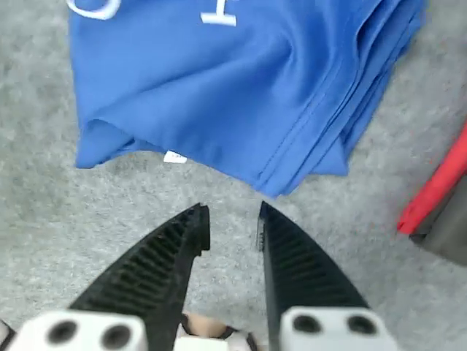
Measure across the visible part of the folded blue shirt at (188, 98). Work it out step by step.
Actual size ~ 18.0 cm
Endpoints: (76, 98), (381, 98)
Size in the image = 381 - 76 = 305 px
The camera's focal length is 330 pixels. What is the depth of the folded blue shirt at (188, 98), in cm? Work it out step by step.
Distance = focal length * actual size / size in the image = 330 * 18.0 / 305 = 19.5 cm
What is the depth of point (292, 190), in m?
0.212
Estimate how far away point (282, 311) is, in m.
0.081
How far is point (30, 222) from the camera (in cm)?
25.1
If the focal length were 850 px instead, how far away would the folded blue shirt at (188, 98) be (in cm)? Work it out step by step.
Distance = focal length * actual size / size in the image = 850 * 18.0 / 305 = 50.2 cm
